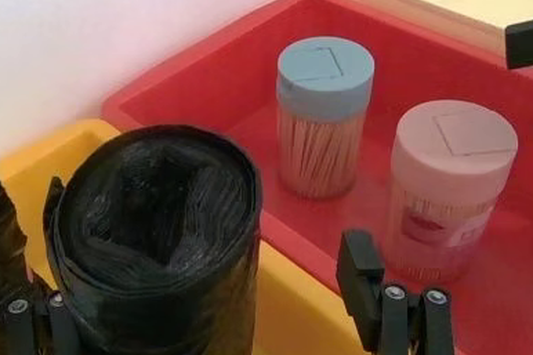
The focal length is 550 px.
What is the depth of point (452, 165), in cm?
22.3
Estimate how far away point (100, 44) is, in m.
0.29
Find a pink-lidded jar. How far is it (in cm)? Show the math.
Position in the image: (454, 148)
Opposite edges: (393, 181), (496, 202)
Span in pixels = sqrt((496 - 393)^2 + (202 - 181)^2) = 105 px
Physical span: about 4.4 cm
Depth = focal length * physical span / span in pixels = 550 * 4.4 / 105 = 23.0 cm
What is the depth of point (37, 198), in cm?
27.3
